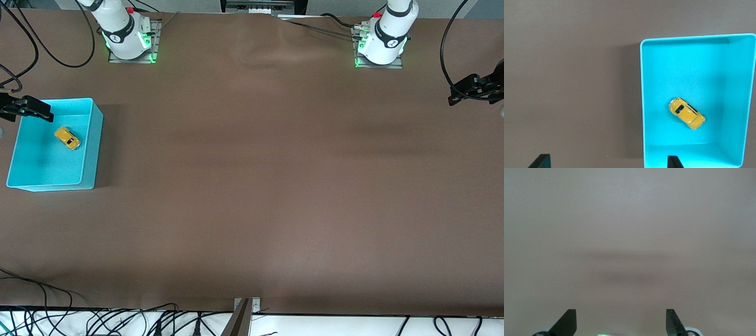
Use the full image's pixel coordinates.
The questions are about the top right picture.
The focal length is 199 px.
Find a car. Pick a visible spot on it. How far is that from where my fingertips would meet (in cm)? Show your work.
Where the fingertips would meet: pixel (610, 160), depth ~ 16.4 cm
Car: pixel (687, 113), depth ~ 51.5 cm
Ahead = object depth - fingertip depth = 51.5 - 16.4 = 35.1 cm
Right of the fingertips ~ 17.5 cm
Down from the fingertips ~ 0.8 cm
Total distance = sqrt(ahead**2 + right**2 + down**2) = sqrt(35.1**2 + 17.5**2 + 0.8**2) = 39.2 cm
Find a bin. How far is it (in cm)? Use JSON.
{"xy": [674, 77], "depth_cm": 52.9}
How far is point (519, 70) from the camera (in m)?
0.534
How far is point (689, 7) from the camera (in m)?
0.482
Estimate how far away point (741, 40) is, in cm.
44.3
